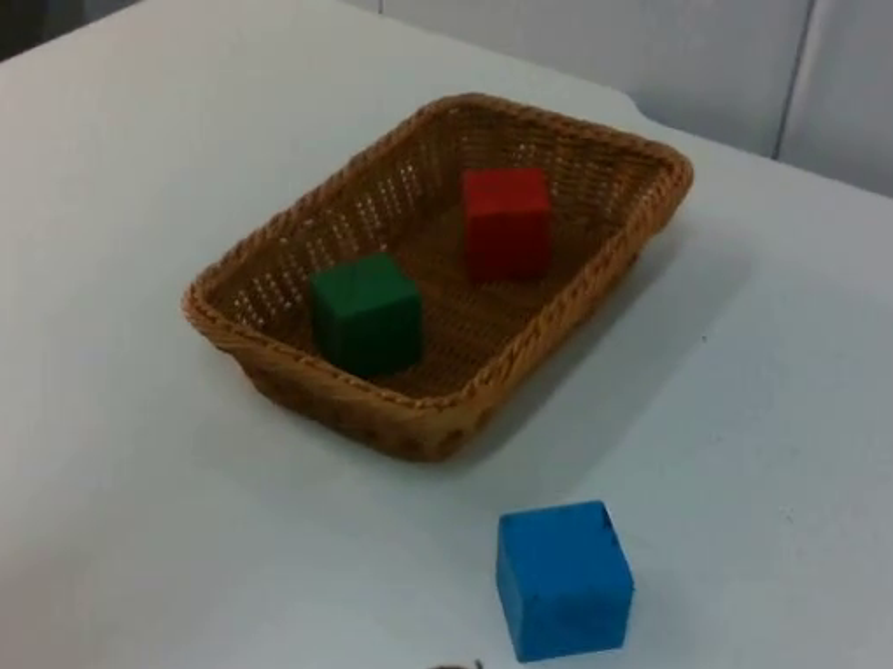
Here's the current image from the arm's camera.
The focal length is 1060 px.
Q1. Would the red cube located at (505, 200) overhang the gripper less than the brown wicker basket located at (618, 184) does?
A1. Yes

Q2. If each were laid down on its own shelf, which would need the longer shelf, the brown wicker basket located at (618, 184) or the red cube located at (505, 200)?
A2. The brown wicker basket

